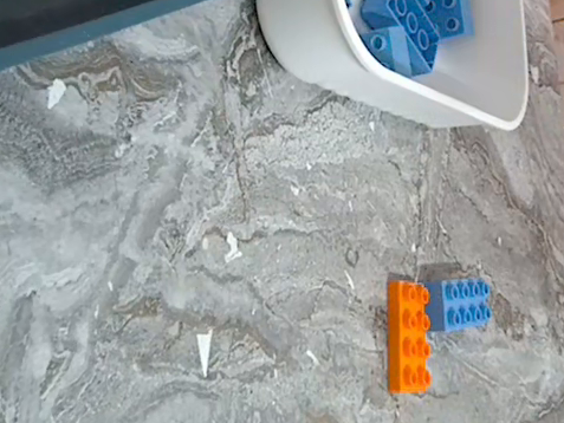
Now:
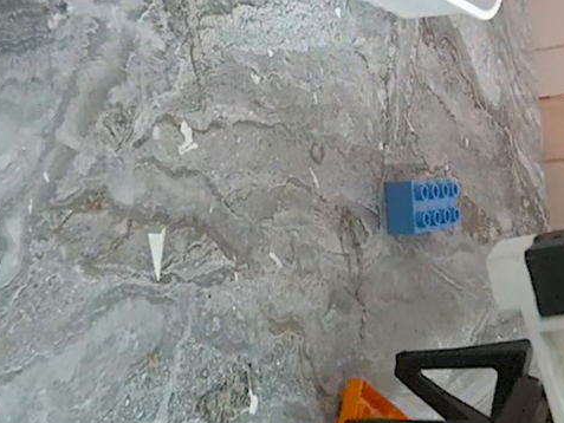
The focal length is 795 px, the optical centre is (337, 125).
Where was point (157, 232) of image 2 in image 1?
[205, 333]
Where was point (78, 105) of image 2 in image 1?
[139, 222]
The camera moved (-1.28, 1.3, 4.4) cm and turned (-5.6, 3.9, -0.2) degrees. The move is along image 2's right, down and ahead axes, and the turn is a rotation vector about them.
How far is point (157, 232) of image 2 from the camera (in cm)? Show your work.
In image 1: (205, 333)
Lens distortion: small, but non-square pixels can throw off triangulation
Depth by eye ~ 33.5 cm
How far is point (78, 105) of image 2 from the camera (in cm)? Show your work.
In image 1: (139, 222)
Lens distortion: small, but non-square pixels can throw off triangulation
Depth by eye ~ 30.6 cm
